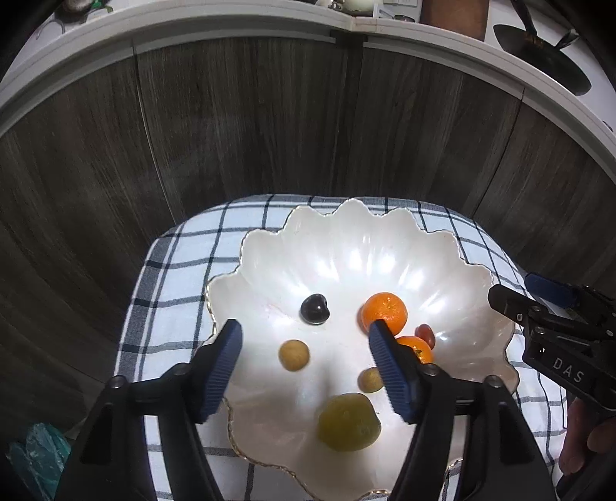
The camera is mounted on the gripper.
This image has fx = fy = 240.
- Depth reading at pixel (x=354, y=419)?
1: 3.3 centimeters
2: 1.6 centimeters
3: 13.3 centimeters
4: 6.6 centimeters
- 3
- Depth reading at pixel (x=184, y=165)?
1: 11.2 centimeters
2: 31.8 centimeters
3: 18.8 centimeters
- 2
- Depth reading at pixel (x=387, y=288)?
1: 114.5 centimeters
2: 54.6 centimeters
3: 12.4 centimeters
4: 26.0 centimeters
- 4
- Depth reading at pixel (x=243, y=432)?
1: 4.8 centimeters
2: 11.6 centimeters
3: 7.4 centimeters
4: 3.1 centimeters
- 2
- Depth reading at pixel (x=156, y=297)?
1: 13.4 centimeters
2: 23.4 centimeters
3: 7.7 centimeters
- 2
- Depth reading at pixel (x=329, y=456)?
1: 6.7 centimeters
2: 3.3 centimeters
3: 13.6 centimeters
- 3
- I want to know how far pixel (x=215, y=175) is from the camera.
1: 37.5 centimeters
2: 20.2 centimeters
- 1
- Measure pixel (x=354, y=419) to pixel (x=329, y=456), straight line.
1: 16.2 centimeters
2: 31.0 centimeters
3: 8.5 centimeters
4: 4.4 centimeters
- 4
